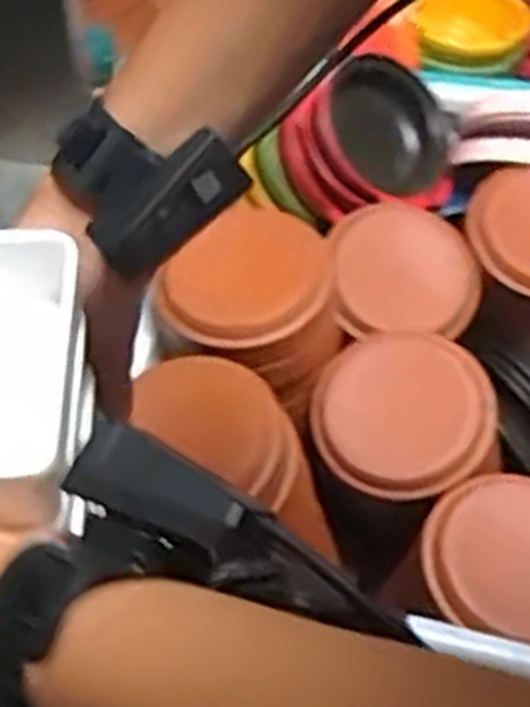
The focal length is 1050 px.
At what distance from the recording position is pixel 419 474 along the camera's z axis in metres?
0.97

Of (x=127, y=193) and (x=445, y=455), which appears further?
(x=445, y=455)

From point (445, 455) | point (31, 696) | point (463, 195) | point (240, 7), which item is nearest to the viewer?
point (31, 696)

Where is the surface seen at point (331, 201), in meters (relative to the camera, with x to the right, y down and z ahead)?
(0.073, -0.168, 1.158)

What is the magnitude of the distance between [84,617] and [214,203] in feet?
0.63

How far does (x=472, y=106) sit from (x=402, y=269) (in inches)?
9.35

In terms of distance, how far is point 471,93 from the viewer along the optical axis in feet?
3.98

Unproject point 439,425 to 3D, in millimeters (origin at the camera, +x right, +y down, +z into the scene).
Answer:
(161, 66, 985)

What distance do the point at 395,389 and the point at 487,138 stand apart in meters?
0.38

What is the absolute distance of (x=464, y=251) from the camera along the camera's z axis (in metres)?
1.12

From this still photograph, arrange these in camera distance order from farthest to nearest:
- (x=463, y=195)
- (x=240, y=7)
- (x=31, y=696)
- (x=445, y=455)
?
(x=463, y=195)
(x=445, y=455)
(x=240, y=7)
(x=31, y=696)

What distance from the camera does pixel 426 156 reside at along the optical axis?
1.25 m

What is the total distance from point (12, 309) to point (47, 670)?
177 millimetres

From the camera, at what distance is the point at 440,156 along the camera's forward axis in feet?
4.09

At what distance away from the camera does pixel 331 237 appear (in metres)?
1.11

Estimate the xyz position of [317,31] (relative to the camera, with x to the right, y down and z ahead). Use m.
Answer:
(0.022, -0.139, 0.449)

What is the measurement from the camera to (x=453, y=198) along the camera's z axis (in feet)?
4.09

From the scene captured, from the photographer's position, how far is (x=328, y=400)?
101.1 centimetres

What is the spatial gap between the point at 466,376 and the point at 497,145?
1.146 feet

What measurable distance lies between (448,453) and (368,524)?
113 mm

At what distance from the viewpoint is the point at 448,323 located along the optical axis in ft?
3.64

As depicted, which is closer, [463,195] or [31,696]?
[31,696]
